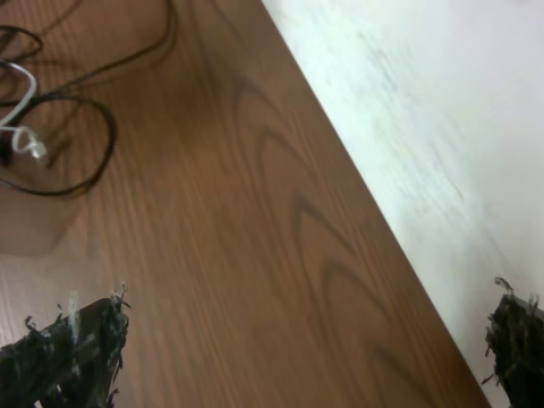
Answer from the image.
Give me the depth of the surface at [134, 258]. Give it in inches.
16.6 in.

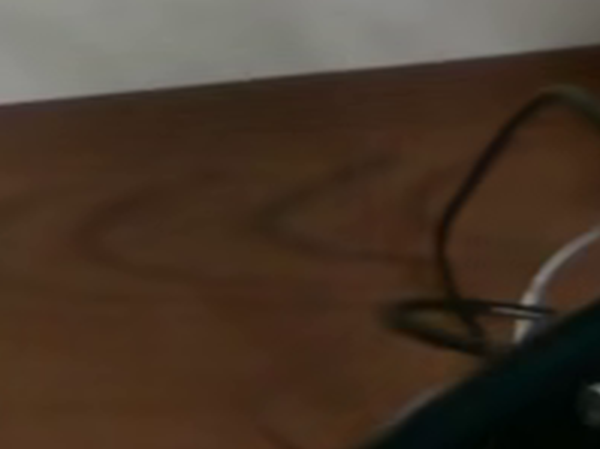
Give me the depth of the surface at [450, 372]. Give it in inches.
23.4 in.

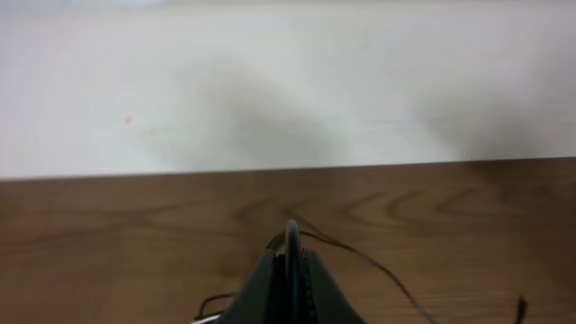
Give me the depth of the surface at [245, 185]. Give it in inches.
23.8 in.

